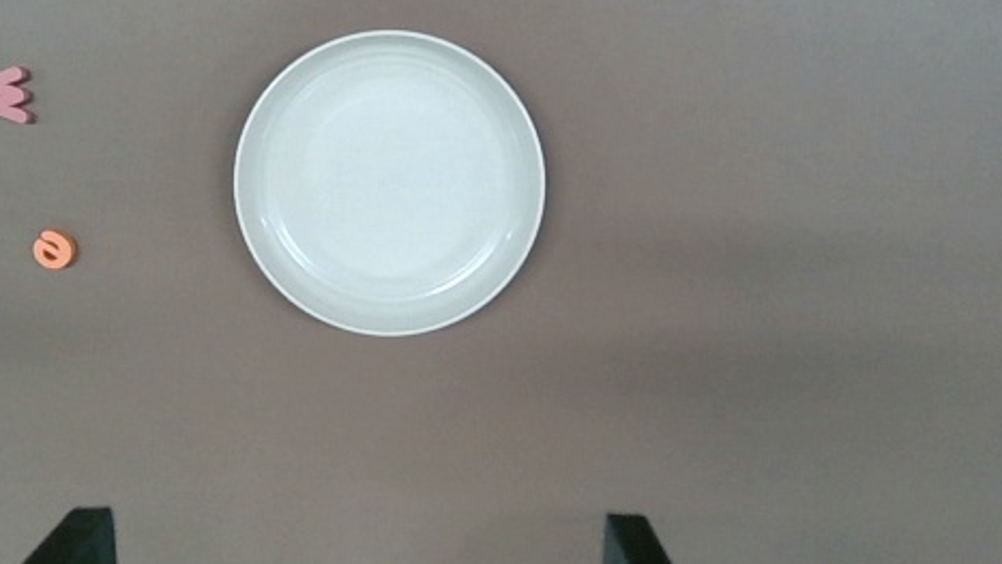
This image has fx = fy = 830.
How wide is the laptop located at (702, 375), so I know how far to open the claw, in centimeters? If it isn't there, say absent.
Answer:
absent
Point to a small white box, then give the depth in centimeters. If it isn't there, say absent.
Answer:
absent
